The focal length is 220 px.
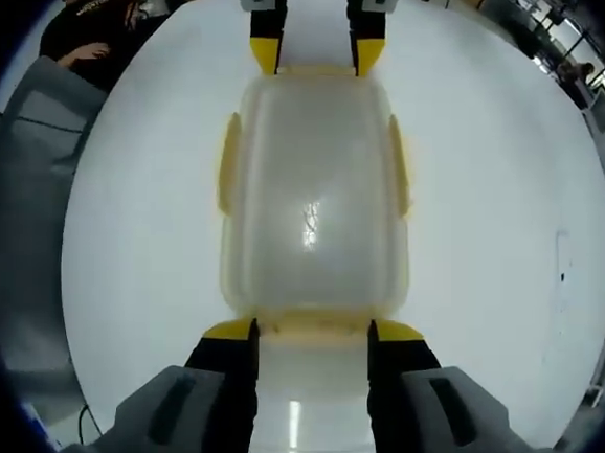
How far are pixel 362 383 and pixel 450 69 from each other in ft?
1.01

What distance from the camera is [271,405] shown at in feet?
0.37

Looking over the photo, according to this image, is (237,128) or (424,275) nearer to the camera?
(424,275)

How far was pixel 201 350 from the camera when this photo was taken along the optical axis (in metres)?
0.07

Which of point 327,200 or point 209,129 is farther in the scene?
point 209,129

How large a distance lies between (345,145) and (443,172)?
0.08 meters

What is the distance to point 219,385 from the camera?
52 mm

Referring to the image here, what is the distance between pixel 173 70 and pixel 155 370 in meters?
0.29

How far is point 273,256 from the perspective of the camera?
0.413 ft

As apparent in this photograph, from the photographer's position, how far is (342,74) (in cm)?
14.9

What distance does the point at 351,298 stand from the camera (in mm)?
119

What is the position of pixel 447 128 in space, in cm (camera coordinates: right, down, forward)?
(12.1, -8.3, 14.4)

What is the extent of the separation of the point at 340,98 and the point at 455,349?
205 millimetres

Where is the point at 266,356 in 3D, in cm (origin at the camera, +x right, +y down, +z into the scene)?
(-2.3, 8.1, 12.0)

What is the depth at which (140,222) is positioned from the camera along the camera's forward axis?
0.455ft

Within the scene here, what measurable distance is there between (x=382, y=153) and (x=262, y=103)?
0.313ft

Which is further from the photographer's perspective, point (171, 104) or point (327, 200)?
point (171, 104)

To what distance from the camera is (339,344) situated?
12.0cm

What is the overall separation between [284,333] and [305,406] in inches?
2.33

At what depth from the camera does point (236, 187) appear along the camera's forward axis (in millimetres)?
137

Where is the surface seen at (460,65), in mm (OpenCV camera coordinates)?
(188, -194, 161)
